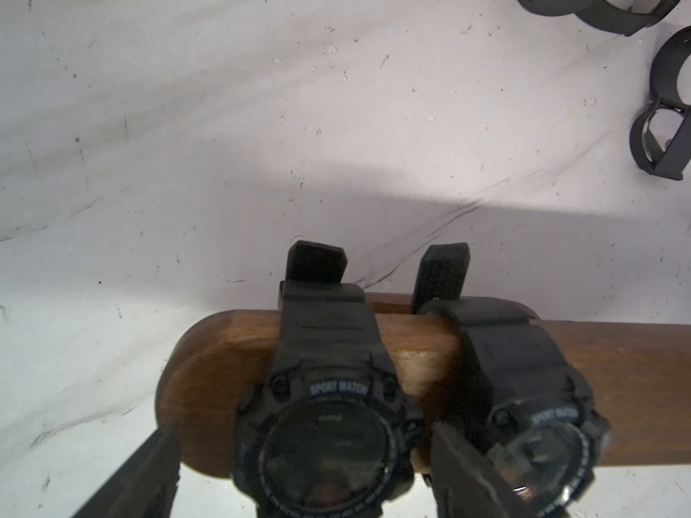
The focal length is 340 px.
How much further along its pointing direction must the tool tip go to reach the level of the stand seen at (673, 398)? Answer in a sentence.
In the gripper's forward direction, the gap from the tips to the stand measures 25 millimeters.

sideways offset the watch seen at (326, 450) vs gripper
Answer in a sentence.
Laterally, the watch lies away from the gripper tips by 4 millimeters right.

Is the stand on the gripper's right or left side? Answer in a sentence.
The lateral correction needed for the stand is to the right.

